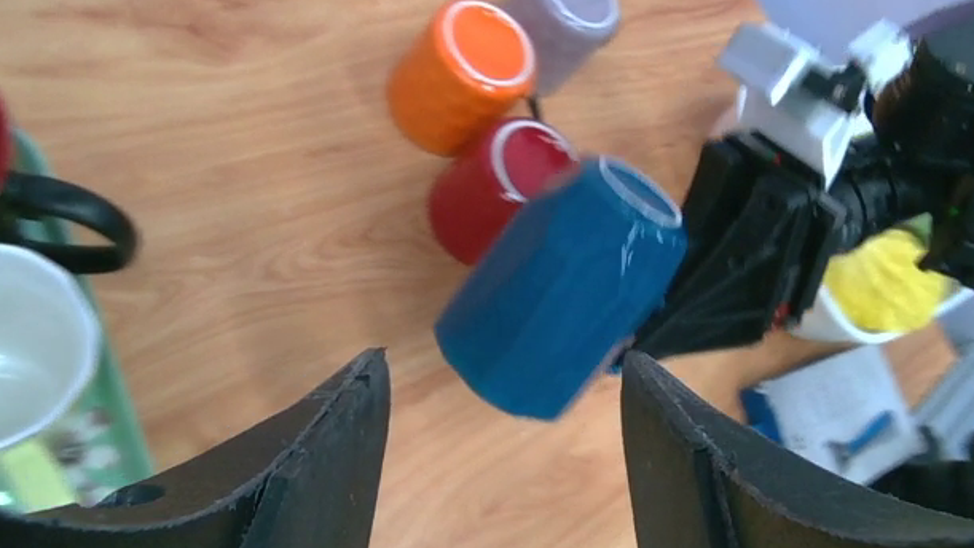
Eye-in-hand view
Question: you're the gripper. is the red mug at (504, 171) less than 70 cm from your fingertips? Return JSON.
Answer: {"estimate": true}

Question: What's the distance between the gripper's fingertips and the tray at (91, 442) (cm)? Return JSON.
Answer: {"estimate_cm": 30.3}

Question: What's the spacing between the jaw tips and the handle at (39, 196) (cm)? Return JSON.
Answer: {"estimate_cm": 24.4}

